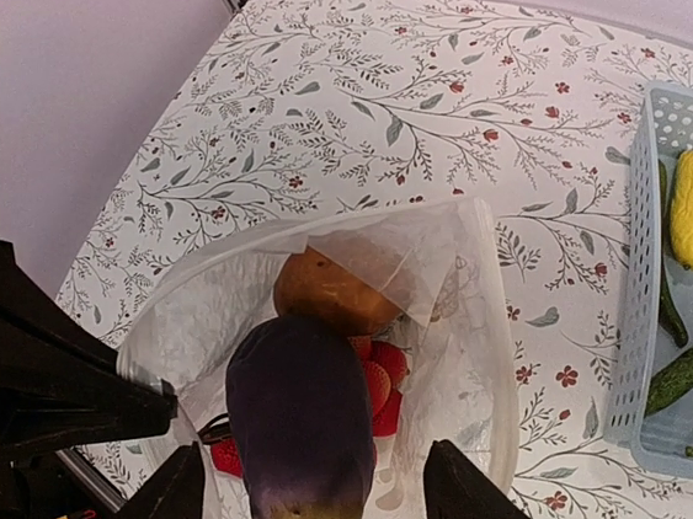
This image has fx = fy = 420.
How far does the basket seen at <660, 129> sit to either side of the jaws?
It's 0.315 metres to the right.
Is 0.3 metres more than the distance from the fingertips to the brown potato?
Yes.
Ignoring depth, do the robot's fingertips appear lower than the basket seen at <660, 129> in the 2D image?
Yes.
